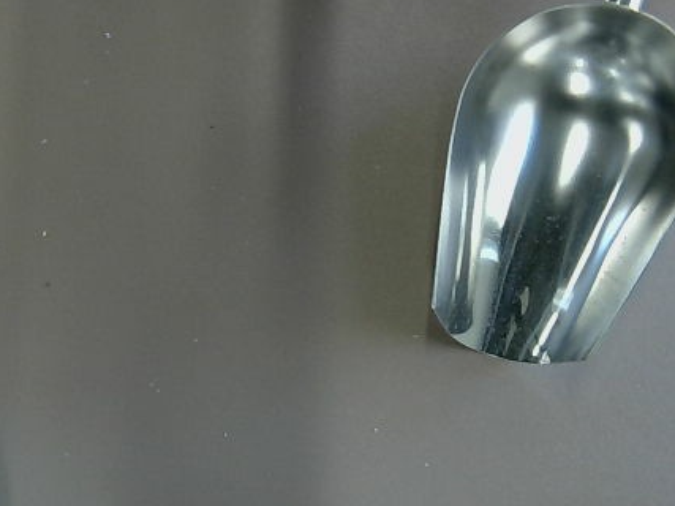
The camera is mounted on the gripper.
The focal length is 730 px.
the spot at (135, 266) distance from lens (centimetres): 33
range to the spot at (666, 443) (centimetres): 32
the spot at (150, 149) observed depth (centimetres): 33
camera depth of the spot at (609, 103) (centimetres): 30
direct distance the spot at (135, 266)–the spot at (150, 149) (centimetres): 5
